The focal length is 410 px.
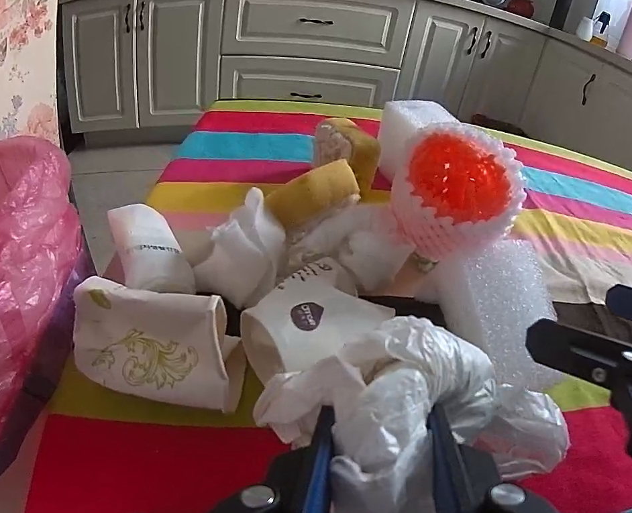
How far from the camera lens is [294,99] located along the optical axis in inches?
66.73

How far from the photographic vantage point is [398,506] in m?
0.093

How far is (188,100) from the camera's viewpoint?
1.684 m

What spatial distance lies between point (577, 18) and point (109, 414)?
2.123 meters

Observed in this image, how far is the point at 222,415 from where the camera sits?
183 millimetres

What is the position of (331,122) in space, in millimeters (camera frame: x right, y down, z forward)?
(10, -114, 338)

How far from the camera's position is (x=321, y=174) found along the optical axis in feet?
0.798

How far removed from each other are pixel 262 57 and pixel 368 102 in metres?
0.495

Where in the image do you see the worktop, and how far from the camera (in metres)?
[131,467], 0.158 metres

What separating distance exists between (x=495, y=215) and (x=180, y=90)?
1772 mm

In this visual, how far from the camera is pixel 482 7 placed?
4.536ft

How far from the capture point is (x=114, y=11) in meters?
1.382

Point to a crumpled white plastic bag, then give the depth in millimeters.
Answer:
(406, 386), 106 millimeters

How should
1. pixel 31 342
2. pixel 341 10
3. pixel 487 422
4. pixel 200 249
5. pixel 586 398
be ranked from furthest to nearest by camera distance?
pixel 341 10 → pixel 200 249 → pixel 586 398 → pixel 31 342 → pixel 487 422

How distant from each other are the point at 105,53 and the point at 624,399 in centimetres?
199.3

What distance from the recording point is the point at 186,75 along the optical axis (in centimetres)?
160.9

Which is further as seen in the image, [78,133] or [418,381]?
[78,133]

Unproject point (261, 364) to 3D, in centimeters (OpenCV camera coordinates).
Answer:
(-2.5, 4.8, 18.1)

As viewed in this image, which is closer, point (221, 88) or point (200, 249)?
point (200, 249)
